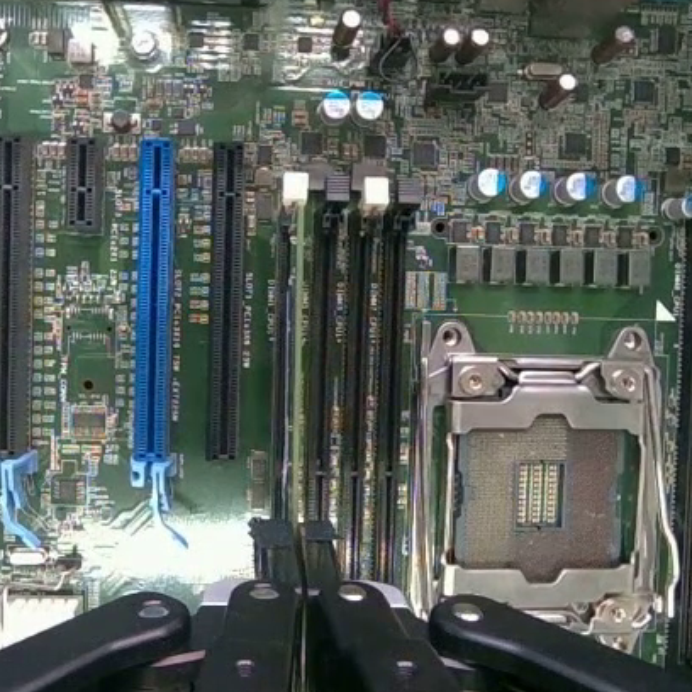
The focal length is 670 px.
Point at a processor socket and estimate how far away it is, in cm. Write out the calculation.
Pixel: (541, 502)
Edges: (413, 480), (665, 489)
Span in the image = √((665 - 413)² + (489 - 480)²) = 252 px
True span ≈ 7.8 cm
Depth = focal length × true span / span in the image = 670 × 7.8 / 252 = 20.7 cm
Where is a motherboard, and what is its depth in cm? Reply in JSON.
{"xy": [153, 280], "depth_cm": 19.1}
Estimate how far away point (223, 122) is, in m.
0.197
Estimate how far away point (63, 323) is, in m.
0.196
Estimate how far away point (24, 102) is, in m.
0.194
